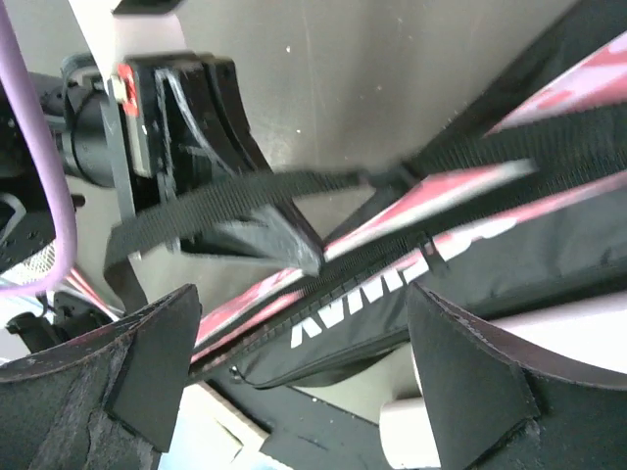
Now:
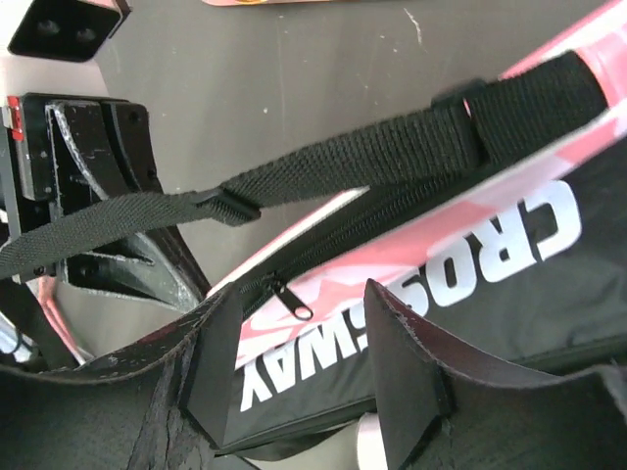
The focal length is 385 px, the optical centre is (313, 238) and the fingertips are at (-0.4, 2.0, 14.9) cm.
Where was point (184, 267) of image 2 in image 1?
[302, 228]
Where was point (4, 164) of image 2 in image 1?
[113, 139]
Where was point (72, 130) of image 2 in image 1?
[188, 100]
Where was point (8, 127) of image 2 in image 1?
[119, 100]
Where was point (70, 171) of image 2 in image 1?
[179, 141]
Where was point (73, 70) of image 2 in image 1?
[159, 25]
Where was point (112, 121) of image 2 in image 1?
[212, 82]
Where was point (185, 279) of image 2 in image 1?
[305, 239]
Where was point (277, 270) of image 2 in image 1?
[426, 228]
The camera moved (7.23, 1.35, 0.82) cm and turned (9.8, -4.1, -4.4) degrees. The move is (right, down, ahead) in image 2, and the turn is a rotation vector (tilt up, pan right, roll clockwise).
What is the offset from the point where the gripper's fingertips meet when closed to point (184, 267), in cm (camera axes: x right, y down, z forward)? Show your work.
Match in image 1: (302, 228)
Lens distortion: small
Without the rotation = (302, 228) rotated by (-9.8, 4.1, 4.4) degrees = (328, 294)
Shift in x = 328 - 184 = 144 px
Pixels from centre = 328 - 313 = 15 px
Depth = (focal length * move right - pixels from centre * move ahead) / shift = (385 * 7.23 - 15 * 0.82) / 144 = (2783.55 - 12.3) / 144 = 2771.25 / 144 = 19.2 cm
Right of the camera = (x - centre x) * depth / focal length = (184 - 313) * 19.2 / 385 = -6.4 cm
Down from the camera = (y - centre y) * depth / focal length = (267 - 238) * 19.2 / 385 = 1.4 cm
From the fingertips = (right, down, depth) - fingertips = (-6.4, 1.4, 19.2) - (-0.4, 2.0, 14.9) = (-6.0, -0.6, 4.3) cm
Would closing now pinch that exact spot? no
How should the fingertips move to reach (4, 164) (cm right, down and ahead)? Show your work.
Match in image 1: (113, 139)
Lens distortion: small
Without the rotation = (113, 139) rotated by (-9.8, 4.1, 4.4) degrees = (157, 196)
Shift in x = 157 - 4 = 153 px
Pixels from centre = 157 - 313 = -156 px
Depth = (focal length * move right - pixels from centre * move ahead) / shift = (385 * 7.23 - (-156) * 0.82) / 153 = (2783.55 - (-127.92)) / 153 = 2911.47 / 153 = 19.0 cm
Right of the camera ~ -15.5 cm
Down from the camera ~ -3.7 cm
From the fingertips = (right, down, depth) - fingertips = (-15.5, -3.7, 19.0) - (-0.4, 2.0, 14.9) = (-15.1, -5.7, 4.1) cm
Would closing now pinch that exact spot? no
